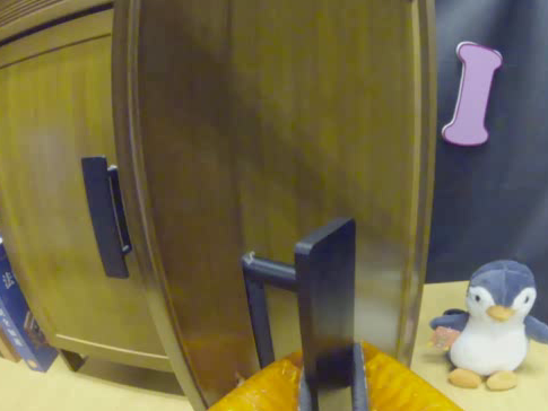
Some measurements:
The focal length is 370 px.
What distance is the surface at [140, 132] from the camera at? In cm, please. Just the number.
10.2
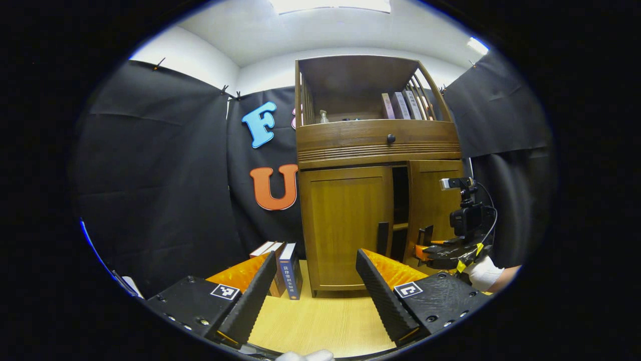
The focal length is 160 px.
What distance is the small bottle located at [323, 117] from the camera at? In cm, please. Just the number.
74.3
